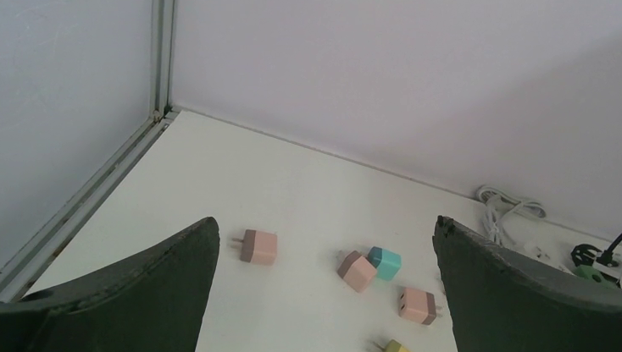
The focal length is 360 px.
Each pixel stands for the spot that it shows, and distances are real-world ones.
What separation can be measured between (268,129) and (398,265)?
39.9 cm

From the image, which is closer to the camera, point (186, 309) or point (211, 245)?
point (186, 309)

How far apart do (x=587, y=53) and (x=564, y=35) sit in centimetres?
5.7

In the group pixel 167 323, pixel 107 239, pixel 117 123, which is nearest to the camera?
pixel 167 323

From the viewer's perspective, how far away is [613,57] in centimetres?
61.0

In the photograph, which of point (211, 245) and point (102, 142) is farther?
point (102, 142)

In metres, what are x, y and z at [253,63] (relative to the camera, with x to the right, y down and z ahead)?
(-0.106, -0.210, 0.690)

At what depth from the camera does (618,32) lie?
0.586 metres

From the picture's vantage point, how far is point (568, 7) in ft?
1.881

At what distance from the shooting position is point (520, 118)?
0.695 meters

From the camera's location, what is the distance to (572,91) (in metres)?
0.652

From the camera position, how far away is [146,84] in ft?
2.252

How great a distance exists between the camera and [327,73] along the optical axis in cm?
68.5

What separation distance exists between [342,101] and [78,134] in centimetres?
44.0

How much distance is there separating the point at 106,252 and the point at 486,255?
1.546ft

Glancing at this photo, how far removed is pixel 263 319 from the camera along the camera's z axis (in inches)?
17.48

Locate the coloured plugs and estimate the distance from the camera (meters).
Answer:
[258, 246], 0.494 meters

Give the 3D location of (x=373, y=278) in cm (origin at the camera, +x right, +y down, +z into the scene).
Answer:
(8.8, 14.6, 50.8)
